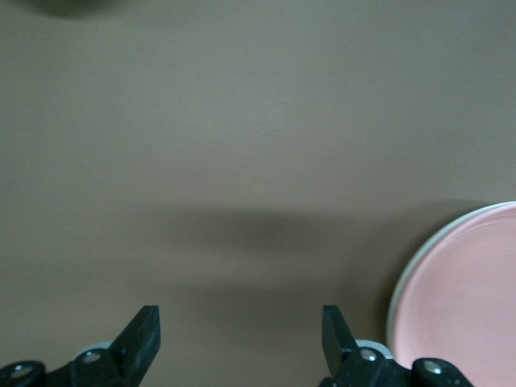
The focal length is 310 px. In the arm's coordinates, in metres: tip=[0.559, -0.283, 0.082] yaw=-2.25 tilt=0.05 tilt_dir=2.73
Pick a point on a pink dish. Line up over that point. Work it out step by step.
Pink dish: pixel (452, 314)
Spot straight below the gripper: (246, 259)
Error right in the image ~ 0.163 m
Error up in the image ~ -0.044 m
Image right, in the arm's axes = (cos(yaw), sin(yaw)) = (cos(-2.25), sin(-2.25)) = (-0.628, -0.778)
Image up, in the arm's axes = (-sin(yaw), cos(yaw)) = (0.778, -0.628)
Move = error right * image right + error up * image up = 0.163 * (-0.628, -0.778) + (-0.044) * (0.778, -0.628) = (-0.137, -0.099) m
Goal = tip + move = (0.559, -0.283) + (-0.137, -0.099) = (0.422, -0.382) m
Length of the move = sqrt((-0.137)**2 + (-0.099)**2) = 0.169 m
Lined up to begin with (within 0.02 m)? 0.169 >= 0.02, so no
